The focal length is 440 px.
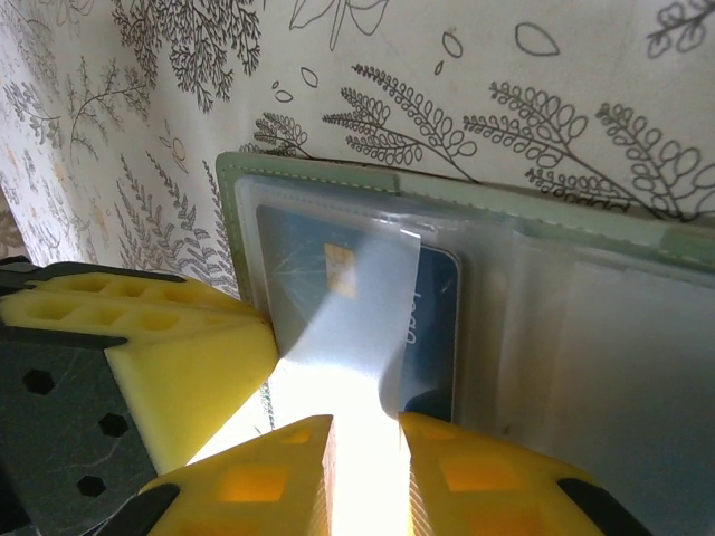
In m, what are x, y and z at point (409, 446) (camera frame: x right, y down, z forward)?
(0.008, 0.030, 0.074)

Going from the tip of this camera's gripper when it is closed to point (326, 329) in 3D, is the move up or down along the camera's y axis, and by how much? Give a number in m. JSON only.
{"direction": "up", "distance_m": 0.020}

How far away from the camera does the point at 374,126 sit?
0.084 metres

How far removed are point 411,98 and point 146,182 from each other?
0.136 meters

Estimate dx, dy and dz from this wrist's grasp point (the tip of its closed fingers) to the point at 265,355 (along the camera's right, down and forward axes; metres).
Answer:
(-0.027, -0.012, 0.024)

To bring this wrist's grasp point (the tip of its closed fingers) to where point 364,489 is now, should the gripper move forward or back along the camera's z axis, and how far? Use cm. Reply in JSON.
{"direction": "forward", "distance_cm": 3.6}

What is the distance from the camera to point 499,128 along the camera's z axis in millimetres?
67

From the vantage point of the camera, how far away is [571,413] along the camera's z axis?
71 mm

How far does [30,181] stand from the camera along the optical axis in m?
0.337

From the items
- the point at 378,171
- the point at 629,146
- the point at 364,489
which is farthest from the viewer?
the point at 364,489

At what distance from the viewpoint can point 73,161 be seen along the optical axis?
0.773 ft

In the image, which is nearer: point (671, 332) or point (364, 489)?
point (671, 332)

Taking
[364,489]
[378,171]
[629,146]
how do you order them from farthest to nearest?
[364,489] → [378,171] → [629,146]

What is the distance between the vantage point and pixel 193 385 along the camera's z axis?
0.101 metres

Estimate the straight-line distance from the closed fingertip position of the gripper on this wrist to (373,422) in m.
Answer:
0.017

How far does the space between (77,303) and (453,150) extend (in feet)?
0.318

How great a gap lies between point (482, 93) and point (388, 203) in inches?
0.98

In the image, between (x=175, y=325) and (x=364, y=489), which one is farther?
(x=364, y=489)

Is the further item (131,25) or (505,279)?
(131,25)

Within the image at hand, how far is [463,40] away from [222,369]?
3.45 inches

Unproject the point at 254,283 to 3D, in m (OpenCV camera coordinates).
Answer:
(-0.030, 0.004, 0.123)

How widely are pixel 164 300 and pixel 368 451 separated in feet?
0.231

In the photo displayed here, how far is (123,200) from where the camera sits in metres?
0.200

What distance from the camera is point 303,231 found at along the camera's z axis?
9.9 cm

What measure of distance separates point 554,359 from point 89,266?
0.435 ft

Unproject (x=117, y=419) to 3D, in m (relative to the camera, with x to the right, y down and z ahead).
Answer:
(-0.053, 0.033, 0.095)

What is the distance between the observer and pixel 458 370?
0.272 ft
